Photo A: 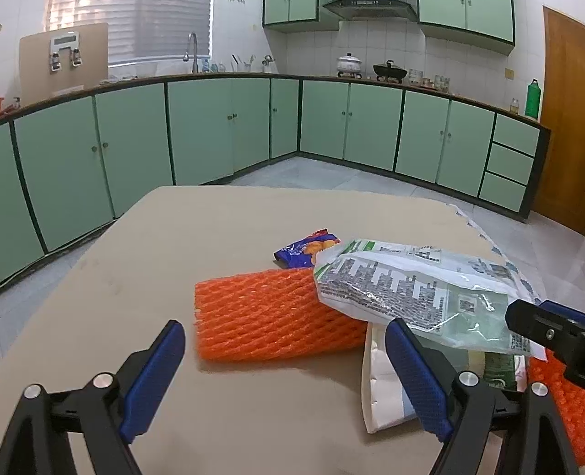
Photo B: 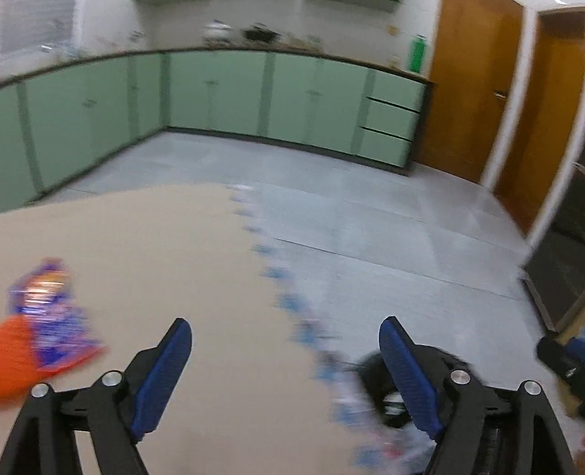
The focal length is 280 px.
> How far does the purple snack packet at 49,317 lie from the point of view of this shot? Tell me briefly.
Close to 17.8 cm.
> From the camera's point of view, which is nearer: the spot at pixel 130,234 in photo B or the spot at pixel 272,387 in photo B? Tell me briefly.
The spot at pixel 272,387 in photo B, it seems.
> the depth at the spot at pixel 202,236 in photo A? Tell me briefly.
The spot at pixel 202,236 in photo A sits about 32.2 cm away.
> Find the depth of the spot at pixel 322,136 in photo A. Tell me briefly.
Estimated at 226.6 cm.
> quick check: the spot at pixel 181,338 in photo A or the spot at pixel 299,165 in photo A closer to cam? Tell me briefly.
The spot at pixel 181,338 in photo A is closer to the camera.
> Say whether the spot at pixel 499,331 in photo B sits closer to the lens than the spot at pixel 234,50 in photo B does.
yes
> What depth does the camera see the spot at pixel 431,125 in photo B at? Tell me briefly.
Close to 206.3 cm.
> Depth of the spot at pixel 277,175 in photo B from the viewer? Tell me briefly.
Maybe 160.7 cm.
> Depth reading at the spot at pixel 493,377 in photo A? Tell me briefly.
14.7 cm, roughly.
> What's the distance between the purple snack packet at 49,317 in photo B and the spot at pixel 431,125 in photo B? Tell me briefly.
My estimate is 258.3 cm.
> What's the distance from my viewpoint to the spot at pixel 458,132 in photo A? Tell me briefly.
Maybe 161.4 cm.
